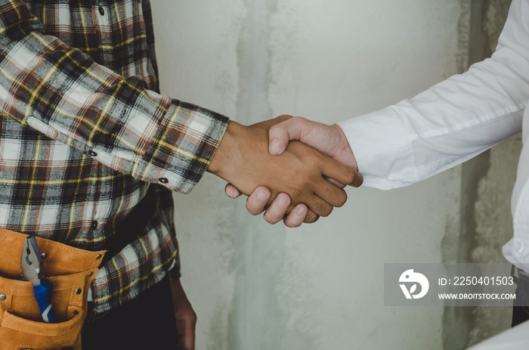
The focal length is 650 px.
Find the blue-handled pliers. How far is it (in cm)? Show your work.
Position in the image: (38, 278)
Opposite edges: (26, 238), (51, 323)
Size in the image = sqrt((51 - 26)^2 + (323 - 238)^2) = 89 px
Physical size ≈ 10.8 cm
Depth = focal length * physical size / size in the image = 650 * 10.8 / 89 = 78.9 cm
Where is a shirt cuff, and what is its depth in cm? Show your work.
Position in the image: (183, 147)
Opposite edges: (157, 182), (208, 109)
Size in the image = sqrt((208 - 157)^2 + (182 - 109)^2) = 89 px
Physical size ≈ 11.2 cm
Depth = focal length * physical size / size in the image = 650 * 11.2 / 89 = 81.8 cm
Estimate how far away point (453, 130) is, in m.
0.971
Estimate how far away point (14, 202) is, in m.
0.816
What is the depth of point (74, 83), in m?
0.794
